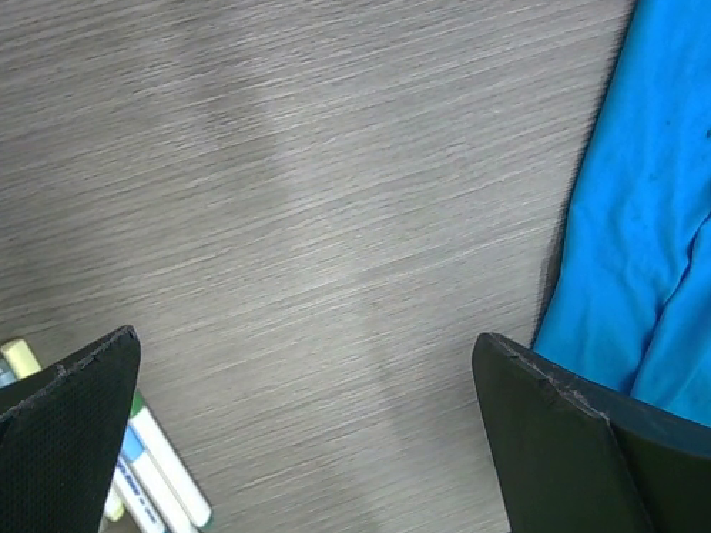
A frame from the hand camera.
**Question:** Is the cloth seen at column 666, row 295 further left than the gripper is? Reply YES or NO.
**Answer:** NO

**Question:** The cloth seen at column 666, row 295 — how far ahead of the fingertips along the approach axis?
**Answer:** The fingertips would come level with the cloth seen at column 666, row 295 after a forward move of 5.2 inches.

